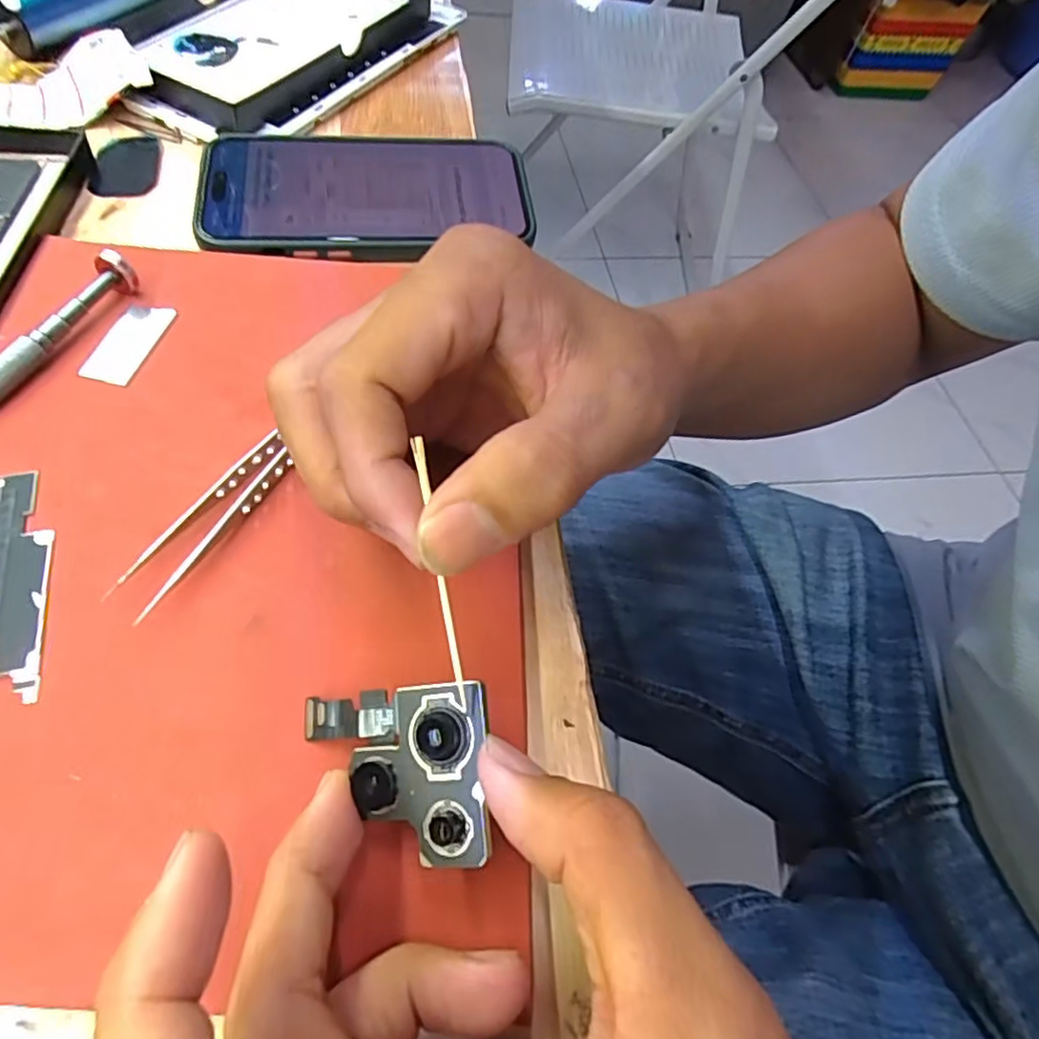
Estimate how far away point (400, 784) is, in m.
0.15
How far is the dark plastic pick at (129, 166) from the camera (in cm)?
31.2
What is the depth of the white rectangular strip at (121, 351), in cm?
24.4
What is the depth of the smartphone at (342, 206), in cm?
29.4
